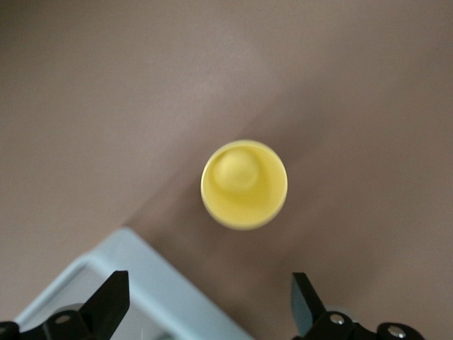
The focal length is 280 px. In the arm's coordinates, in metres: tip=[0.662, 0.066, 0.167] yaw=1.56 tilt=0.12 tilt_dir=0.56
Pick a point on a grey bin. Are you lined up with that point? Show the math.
Grey bin: pixel (141, 273)
Where the gripper would land: (211, 200)
Offset right in the image: about -0.068 m
Offset up in the image: about -0.050 m
Image right, in the arm's axes = (cos(yaw), sin(yaw)) = (cos(1.56), sin(1.56)) = (0.011, 1.000)
Image up, in the arm's axes = (-sin(yaw), cos(yaw)) = (-1.000, 0.011)
Move = offset right * image right + offset up * image up = -0.068 * (0.011, 1.000) + (-0.050) * (-1.000, 0.011) = (0.049, -0.069) m
Goal = tip + move = (0.662, 0.066) + (0.049, -0.069) = (0.711, -0.003) m
Length of the move = sqrt(0.049^2 + (-0.069)^2) = 0.085 m
Lined up (within 0.02 m)? 0.085 >= 0.02, so no
